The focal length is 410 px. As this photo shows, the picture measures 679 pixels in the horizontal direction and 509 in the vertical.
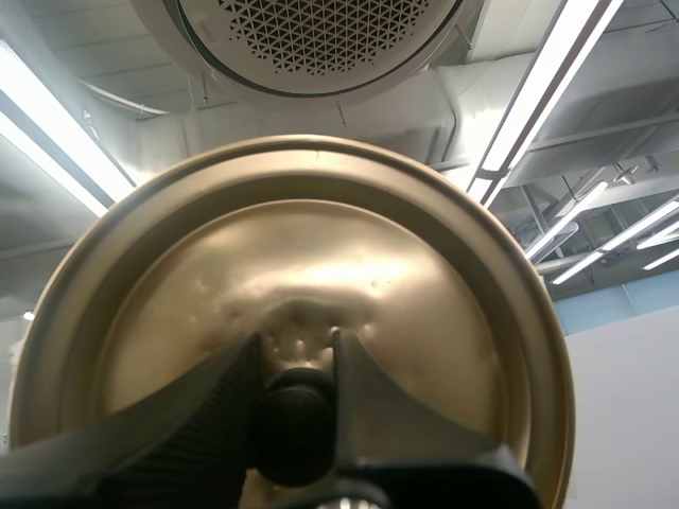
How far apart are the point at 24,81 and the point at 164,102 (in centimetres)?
92.3

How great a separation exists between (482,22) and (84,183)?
1929mm

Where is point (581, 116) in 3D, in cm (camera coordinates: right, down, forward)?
(135.9, -79.4, 236.5)

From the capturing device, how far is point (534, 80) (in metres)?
1.697

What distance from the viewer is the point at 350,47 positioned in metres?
1.311

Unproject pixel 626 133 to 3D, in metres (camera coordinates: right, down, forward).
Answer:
(1.812, -0.780, 2.647)

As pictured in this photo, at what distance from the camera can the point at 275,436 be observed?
115 millimetres

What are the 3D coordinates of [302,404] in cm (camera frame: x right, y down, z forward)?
(-1.2, 4.3, 11.6)

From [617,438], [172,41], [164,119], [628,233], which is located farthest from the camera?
[628,233]

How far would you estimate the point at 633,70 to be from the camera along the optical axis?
2.248 meters

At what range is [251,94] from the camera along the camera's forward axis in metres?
1.380

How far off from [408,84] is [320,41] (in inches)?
37.20

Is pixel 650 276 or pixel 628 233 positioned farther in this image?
pixel 650 276

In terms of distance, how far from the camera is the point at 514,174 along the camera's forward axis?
276.0 centimetres

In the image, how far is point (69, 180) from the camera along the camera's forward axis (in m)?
1.541

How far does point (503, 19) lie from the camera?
201.1cm

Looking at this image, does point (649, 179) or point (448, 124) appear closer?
point (448, 124)

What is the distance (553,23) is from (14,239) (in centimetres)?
261.5

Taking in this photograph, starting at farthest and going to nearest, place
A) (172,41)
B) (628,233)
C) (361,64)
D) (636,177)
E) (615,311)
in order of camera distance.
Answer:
(615,311), (628,233), (636,177), (361,64), (172,41)

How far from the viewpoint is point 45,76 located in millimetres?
1258

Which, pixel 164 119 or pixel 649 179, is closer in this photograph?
pixel 164 119

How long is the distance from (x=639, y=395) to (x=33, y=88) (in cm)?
161.4

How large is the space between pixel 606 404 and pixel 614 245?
4843mm
